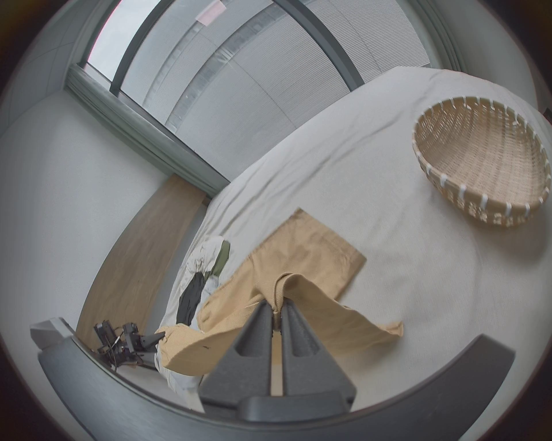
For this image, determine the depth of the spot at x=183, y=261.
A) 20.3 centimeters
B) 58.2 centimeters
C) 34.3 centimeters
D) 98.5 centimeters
D) 98.5 centimeters
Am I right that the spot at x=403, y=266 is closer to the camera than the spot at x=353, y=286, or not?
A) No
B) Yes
B) Yes
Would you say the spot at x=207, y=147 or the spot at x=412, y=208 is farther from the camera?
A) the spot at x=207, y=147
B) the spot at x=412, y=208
A) the spot at x=207, y=147
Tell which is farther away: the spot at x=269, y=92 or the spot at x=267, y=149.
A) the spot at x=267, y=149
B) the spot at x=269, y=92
A) the spot at x=267, y=149
